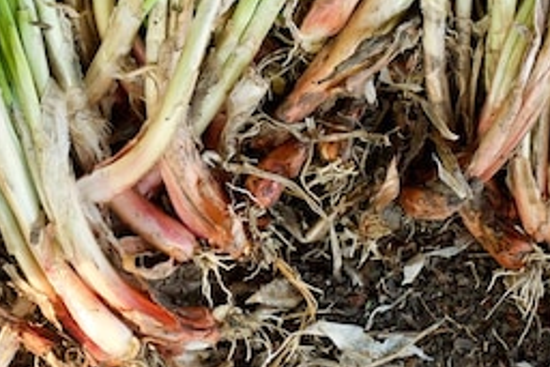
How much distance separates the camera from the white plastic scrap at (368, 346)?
About 0.949 m
